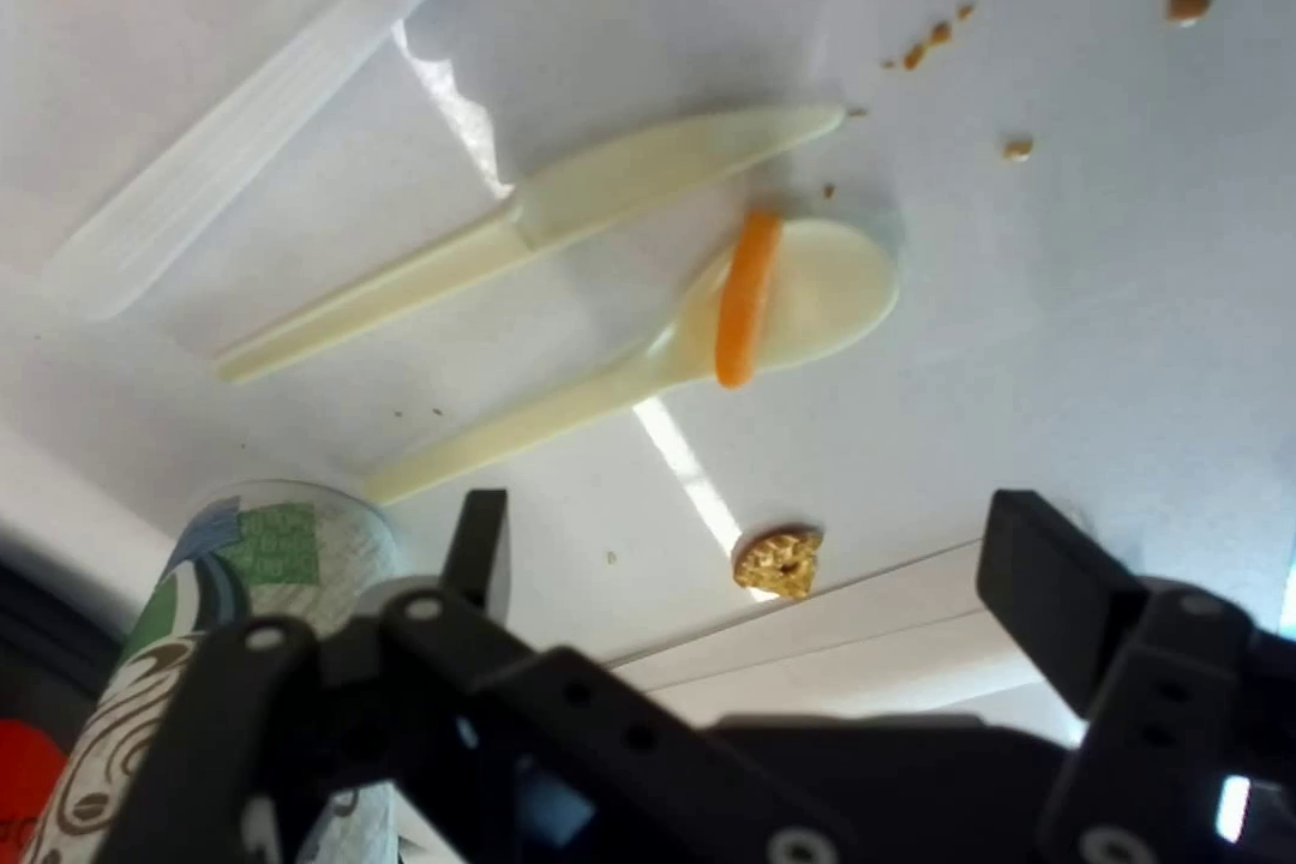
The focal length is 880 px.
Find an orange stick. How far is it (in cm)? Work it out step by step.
Position in the image: (749, 299)
Edges: (726, 386), (762, 206)
Size in the image = sqrt((762 - 726)**2 + (386 - 206)**2) = 184 px
True size ~ 3.9 cm
Distance = focal length * true size / size in the image = 880 * 3.9 / 184 = 18.7 cm
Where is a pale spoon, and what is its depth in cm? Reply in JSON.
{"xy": [573, 406], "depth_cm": 22.1}
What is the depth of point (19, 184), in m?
0.17
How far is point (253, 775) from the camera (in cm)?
8.6
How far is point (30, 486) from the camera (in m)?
0.24
